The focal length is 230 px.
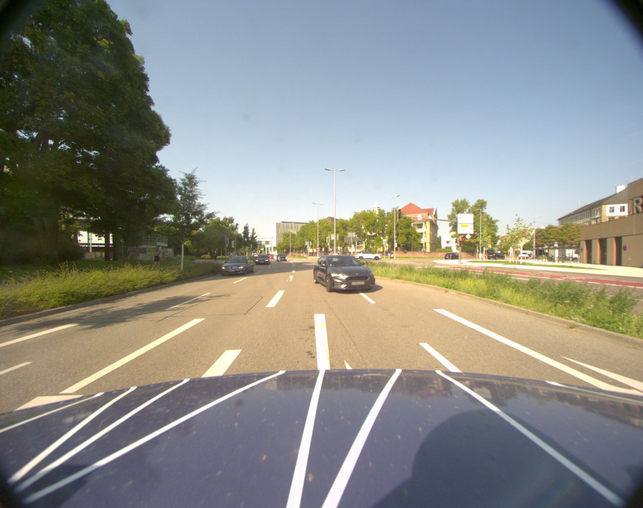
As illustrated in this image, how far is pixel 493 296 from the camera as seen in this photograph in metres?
6.38

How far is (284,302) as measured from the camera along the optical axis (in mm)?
7752

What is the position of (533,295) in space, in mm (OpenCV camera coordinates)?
(5540, 1033, 5939)

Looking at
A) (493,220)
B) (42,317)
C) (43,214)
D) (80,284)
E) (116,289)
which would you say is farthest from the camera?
(493,220)

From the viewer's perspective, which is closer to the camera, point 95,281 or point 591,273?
point 95,281

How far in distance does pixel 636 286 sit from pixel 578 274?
6.22m

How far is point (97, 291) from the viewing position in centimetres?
774

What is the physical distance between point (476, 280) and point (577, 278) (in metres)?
9.63

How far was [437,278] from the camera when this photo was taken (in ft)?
31.3

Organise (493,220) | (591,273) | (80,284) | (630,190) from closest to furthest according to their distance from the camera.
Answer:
(80,284), (591,273), (630,190), (493,220)

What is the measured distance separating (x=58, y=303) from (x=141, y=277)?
340 cm

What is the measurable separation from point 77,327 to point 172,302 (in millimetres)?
2824

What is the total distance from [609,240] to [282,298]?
33.6 m

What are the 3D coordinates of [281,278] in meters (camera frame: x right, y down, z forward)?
(-2.75, 1.47, 14.93)

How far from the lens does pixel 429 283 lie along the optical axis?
9294 millimetres

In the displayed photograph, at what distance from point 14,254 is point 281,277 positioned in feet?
74.9

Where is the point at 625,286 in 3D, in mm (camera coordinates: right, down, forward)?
(13607, 1334, 10163)

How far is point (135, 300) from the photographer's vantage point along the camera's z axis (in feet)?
28.7

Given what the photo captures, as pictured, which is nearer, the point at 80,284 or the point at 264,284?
the point at 80,284

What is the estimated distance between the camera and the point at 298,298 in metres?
8.36

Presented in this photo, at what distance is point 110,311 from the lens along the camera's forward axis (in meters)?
7.12

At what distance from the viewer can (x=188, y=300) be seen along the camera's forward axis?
853 cm

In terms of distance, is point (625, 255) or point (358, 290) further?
point (625, 255)
